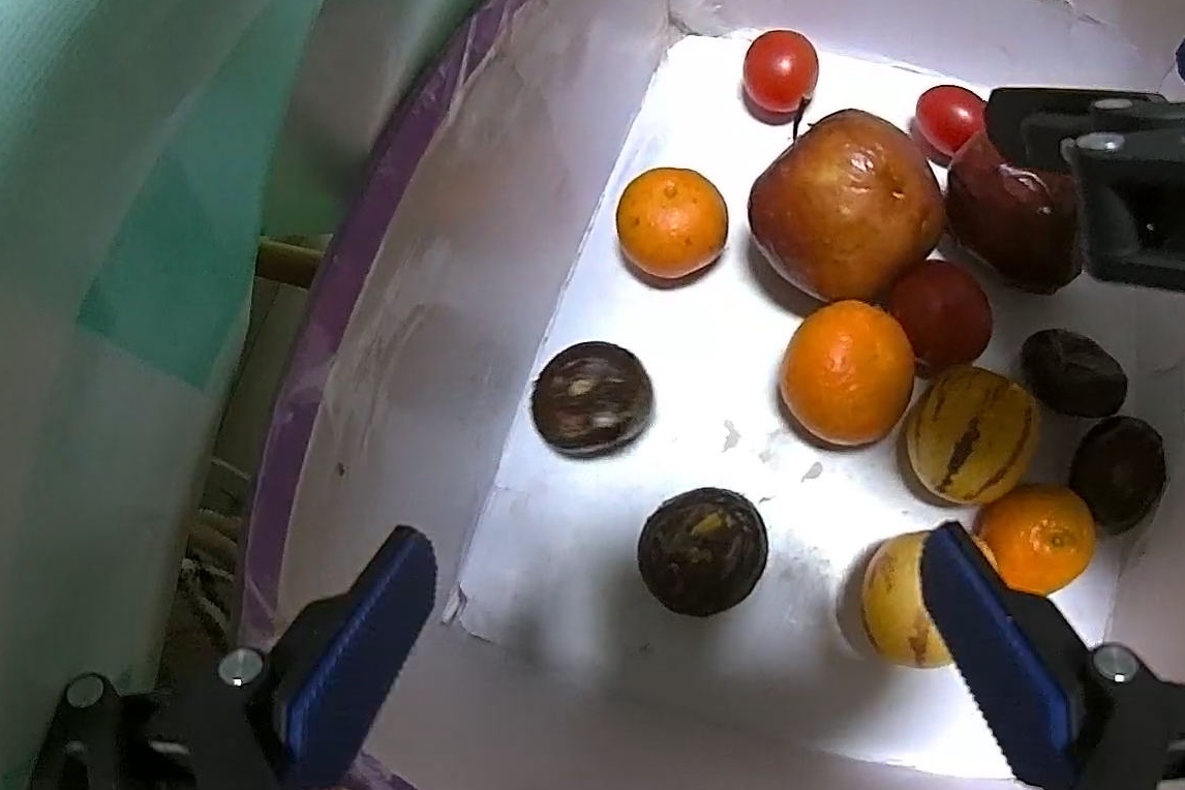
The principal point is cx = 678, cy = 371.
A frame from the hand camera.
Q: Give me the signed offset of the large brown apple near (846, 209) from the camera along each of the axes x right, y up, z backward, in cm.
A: (5.0, 4.6, -18.4)
